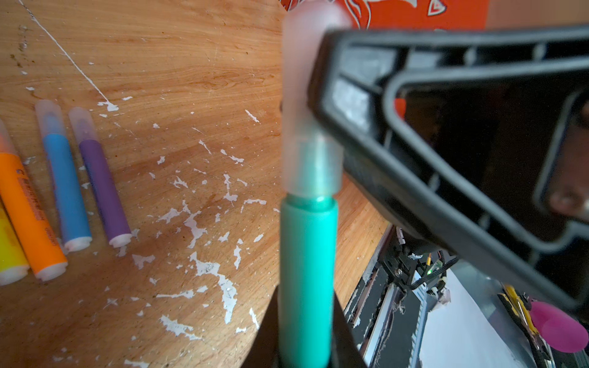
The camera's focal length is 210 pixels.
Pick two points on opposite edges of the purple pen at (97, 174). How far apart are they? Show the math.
True size ≈ 13.5 cm
Edges: (75, 107), (122, 245)
Apparent size = √((122 - 75)² + (245 - 107)²) = 146 px
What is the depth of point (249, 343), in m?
0.20
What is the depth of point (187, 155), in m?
0.25
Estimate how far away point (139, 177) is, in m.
0.21
